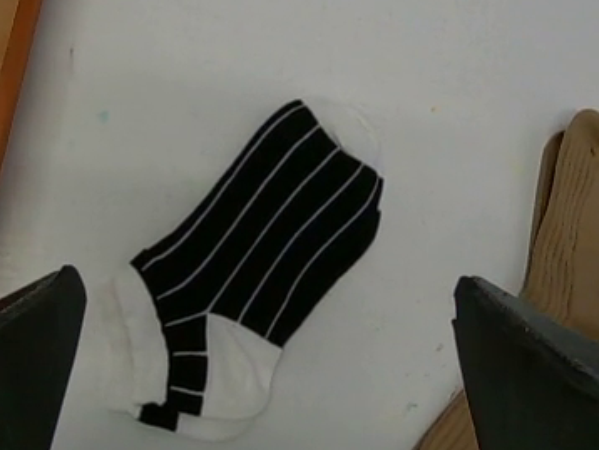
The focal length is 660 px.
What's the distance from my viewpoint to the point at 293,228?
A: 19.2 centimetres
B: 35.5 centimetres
B
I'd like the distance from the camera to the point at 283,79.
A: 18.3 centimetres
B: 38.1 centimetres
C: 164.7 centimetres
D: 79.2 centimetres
B
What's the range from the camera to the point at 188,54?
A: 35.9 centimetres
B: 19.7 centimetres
A
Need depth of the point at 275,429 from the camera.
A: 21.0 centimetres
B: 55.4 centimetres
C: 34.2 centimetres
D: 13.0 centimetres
C
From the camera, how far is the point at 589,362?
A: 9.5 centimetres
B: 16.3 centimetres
A
